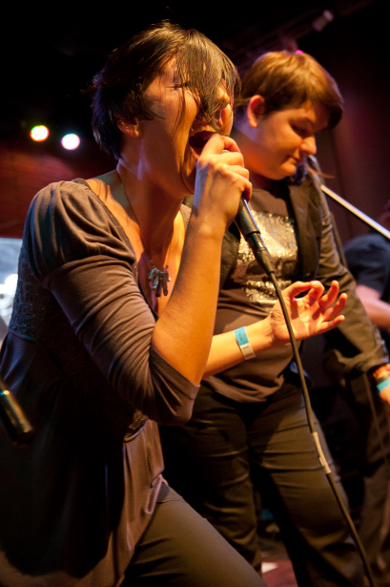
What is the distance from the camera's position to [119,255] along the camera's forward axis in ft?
3.06

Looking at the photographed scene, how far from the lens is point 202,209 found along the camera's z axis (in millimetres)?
928

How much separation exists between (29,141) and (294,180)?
322cm

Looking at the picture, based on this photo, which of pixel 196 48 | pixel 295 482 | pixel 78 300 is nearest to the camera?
pixel 78 300

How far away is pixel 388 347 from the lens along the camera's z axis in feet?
10.7

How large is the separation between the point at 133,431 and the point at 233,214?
44 centimetres

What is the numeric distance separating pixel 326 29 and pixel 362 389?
3.49 metres

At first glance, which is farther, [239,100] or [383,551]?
[383,551]

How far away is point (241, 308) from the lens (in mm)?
1582

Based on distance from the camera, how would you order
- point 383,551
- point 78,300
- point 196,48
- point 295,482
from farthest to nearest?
point 383,551
point 295,482
point 196,48
point 78,300

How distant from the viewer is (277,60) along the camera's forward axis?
175 cm

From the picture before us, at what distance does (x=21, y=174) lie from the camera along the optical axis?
14.4 ft

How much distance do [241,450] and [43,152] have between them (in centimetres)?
364

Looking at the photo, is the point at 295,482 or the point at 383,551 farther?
the point at 383,551

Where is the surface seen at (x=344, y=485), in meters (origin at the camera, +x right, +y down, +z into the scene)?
(1.06, 1.35, 3.97)

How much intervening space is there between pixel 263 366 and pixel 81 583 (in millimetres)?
782

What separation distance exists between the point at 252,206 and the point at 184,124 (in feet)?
2.28

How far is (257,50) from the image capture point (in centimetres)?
401

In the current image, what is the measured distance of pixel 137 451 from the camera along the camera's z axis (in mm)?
1085

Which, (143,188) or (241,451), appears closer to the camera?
(143,188)

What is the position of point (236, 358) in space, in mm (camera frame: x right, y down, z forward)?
(83, 129, 1116)

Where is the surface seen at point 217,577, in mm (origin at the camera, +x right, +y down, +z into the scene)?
(40, 500, 982)

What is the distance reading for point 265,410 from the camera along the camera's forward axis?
1585 mm
